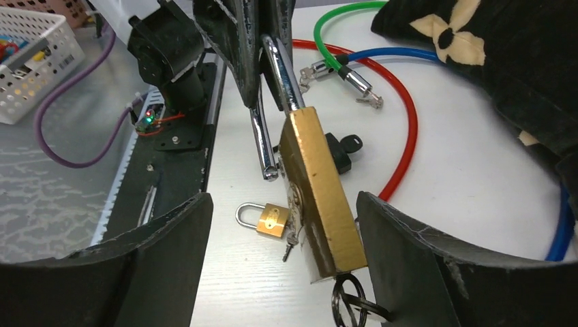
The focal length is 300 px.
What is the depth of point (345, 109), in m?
0.45
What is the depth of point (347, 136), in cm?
39.2
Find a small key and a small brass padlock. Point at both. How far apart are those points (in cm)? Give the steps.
Small key: at (290, 246), depth ≈ 32.9 cm
Small brass padlock: at (273, 218), depth ≈ 34.1 cm
Offset in the image plane ≈ 3.5 cm
Depth offset = 34.1 − 32.9 = 1.2 cm
Total distance = √(offset in the image plane² + depth offset²) = √(3.5² + 1.2²) = 3.7 cm
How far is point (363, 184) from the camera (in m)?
0.37
